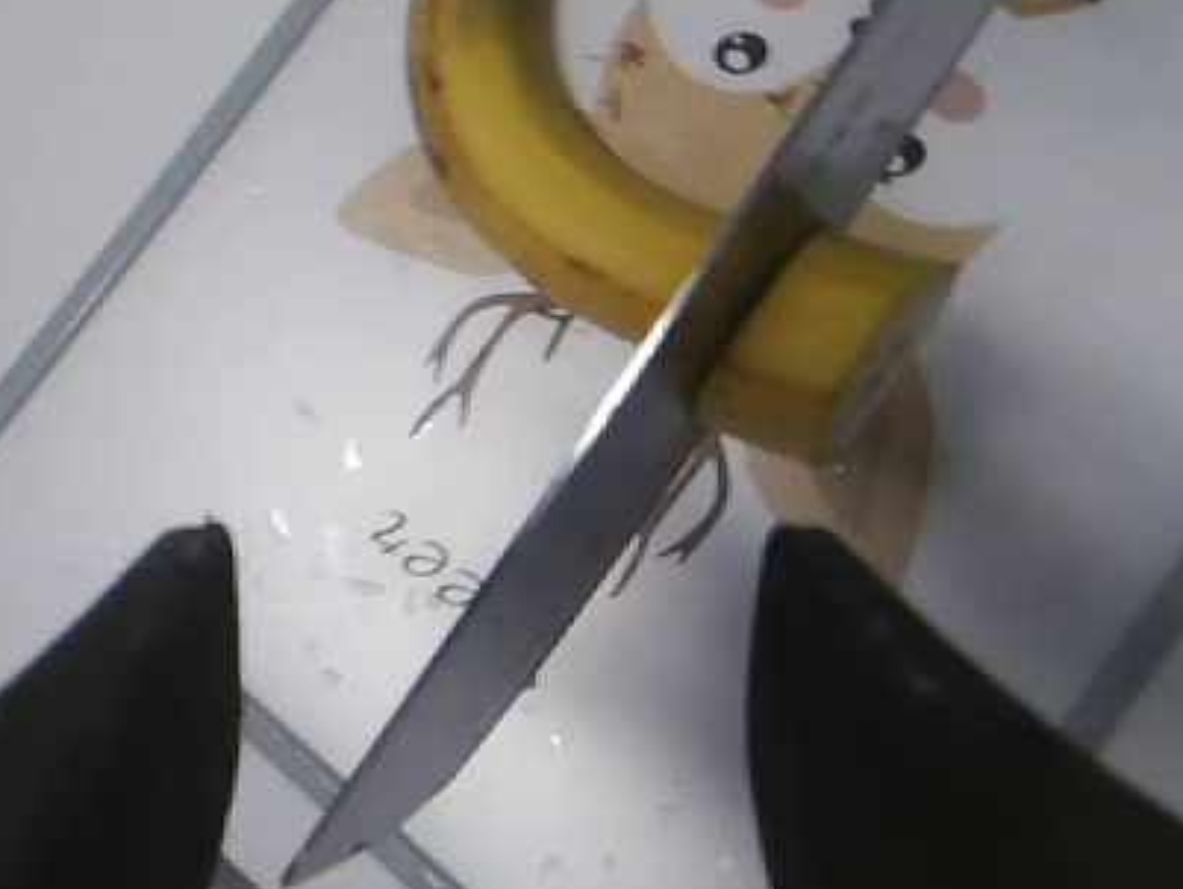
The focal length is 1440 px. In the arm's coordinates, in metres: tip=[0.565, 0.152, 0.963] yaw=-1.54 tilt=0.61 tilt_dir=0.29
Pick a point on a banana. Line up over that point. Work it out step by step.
Banana: pixel (619, 195)
Going straight down, the gripper lands at: (628, 609)
Offset right in the picture ≈ 0.001 m
Offset up in the picture ≈ 0.079 m
Picture right, in the arm's axes = (cos(yaw), sin(yaw)) = (cos(-1.54), sin(-1.54)) = (0.031, -1.000)
Picture up, in the arm's axes = (-sin(yaw), cos(yaw)) = (1.000, 0.031)
Move = offset right × picture right + offset up × picture up = 0.001 × (0.031, -1.000) + 0.079 × (1.000, 0.031) = (0.079, 0.001) m
Target = tip + move = (0.565, 0.152) + (0.079, 0.001) = (0.644, 0.153) m
Distance to move = √(0.079² + 0.001²) = 0.079 m
Already lined up (within 0.02 m)? 0.079 ≥ 0.02, so no
